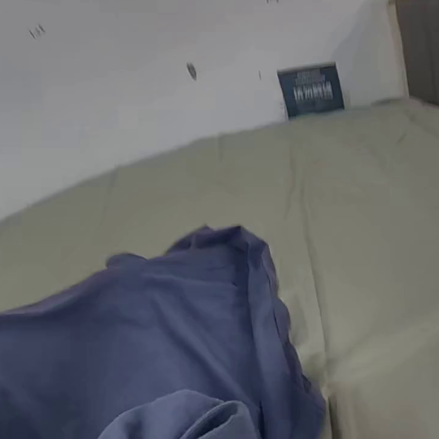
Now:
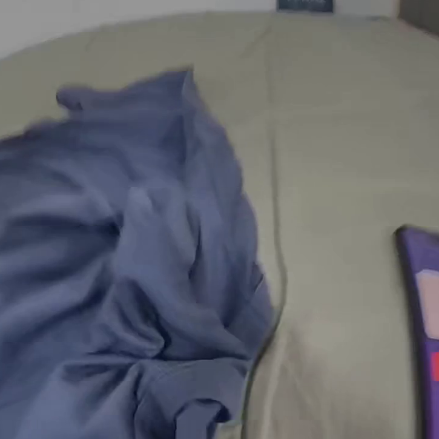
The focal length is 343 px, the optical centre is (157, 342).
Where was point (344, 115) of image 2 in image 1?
[422, 356]
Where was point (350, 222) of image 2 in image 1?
out of view
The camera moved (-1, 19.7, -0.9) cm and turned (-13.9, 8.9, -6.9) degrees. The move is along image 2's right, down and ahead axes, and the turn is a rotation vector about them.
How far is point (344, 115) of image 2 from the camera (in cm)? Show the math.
Match in image 1: (422, 356)
Lens distortion: too large to triangulate
Depth ≈ 25.4 cm
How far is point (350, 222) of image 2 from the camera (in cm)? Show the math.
Match in image 1: out of view, so can't triangulate
Depth ≈ 20.1 cm
